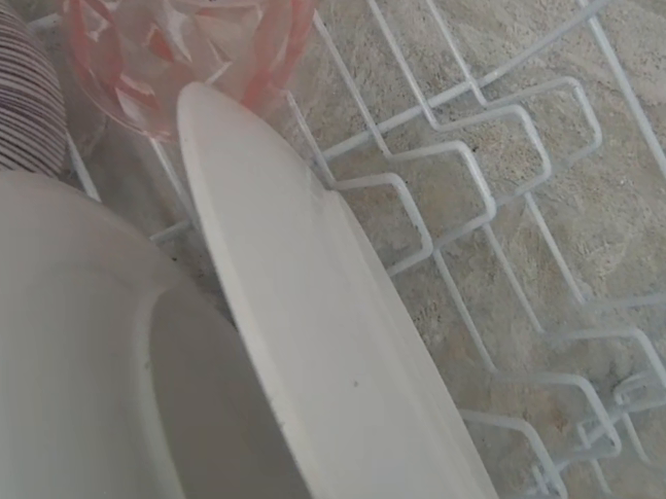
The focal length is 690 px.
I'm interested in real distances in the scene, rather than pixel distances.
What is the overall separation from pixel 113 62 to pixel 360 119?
4.59 inches

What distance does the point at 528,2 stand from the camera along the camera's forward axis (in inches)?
12.92

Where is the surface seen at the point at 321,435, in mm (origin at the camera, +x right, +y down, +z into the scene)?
(-1, 27, 111)

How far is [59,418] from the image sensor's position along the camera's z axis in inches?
5.00

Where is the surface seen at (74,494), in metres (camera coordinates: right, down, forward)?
(-0.040, 0.036, 0.120)

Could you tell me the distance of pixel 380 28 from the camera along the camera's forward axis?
305mm

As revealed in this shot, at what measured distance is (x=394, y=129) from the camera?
0.300 metres

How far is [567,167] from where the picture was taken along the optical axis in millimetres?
320

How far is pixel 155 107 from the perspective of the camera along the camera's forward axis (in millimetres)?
221

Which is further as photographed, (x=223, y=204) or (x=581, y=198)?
(x=581, y=198)

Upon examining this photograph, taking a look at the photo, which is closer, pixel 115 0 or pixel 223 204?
pixel 223 204

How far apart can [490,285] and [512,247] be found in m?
0.020

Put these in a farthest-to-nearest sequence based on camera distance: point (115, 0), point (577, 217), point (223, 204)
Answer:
point (577, 217) > point (115, 0) > point (223, 204)

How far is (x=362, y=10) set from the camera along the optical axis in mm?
304

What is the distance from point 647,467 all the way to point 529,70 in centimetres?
18.2

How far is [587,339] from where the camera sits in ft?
1.017

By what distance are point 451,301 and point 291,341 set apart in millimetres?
187
